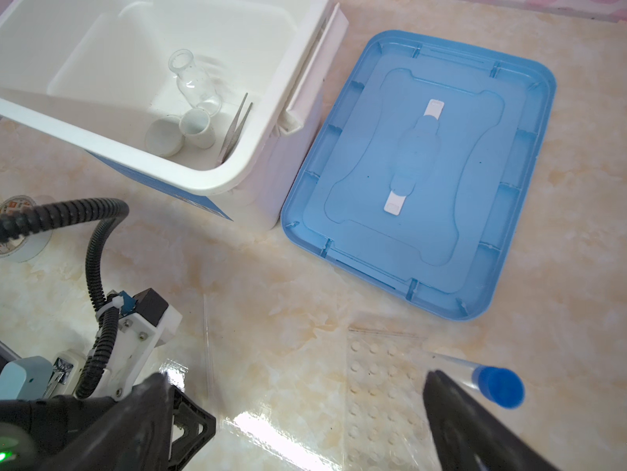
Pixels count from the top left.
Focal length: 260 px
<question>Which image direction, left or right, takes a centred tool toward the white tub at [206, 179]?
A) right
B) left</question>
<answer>B)</answer>
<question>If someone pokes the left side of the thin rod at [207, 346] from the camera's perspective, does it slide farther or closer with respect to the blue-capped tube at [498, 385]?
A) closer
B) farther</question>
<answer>A)</answer>
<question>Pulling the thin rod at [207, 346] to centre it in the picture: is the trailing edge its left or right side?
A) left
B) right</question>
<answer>A)</answer>
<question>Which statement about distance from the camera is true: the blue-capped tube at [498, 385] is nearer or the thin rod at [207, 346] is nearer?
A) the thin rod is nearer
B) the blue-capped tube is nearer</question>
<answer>B)</answer>
